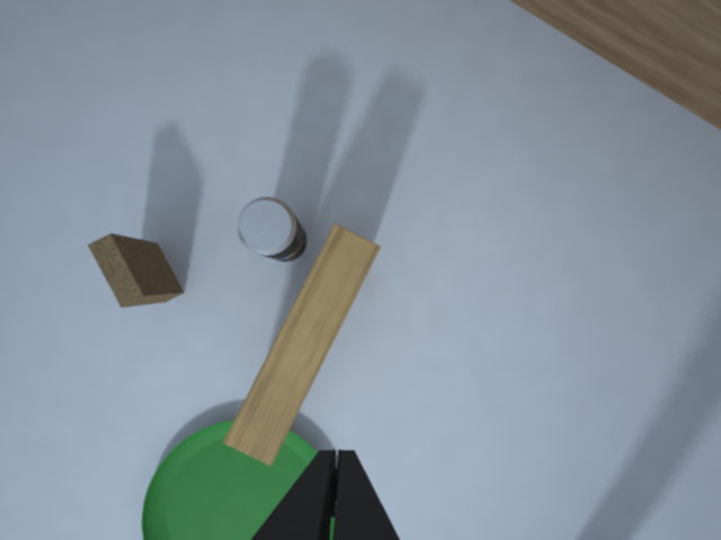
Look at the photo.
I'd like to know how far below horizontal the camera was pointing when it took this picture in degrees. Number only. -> 86
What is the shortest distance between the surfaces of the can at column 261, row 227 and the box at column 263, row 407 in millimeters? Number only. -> 27
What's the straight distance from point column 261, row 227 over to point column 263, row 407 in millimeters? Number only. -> 158
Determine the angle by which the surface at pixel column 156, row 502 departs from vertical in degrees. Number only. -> 63
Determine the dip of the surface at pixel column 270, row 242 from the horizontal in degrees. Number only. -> 1
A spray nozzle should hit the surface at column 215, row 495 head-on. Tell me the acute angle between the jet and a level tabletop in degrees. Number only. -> 90
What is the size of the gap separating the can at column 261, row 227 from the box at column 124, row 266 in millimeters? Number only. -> 110
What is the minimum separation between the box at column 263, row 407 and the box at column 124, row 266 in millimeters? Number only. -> 133
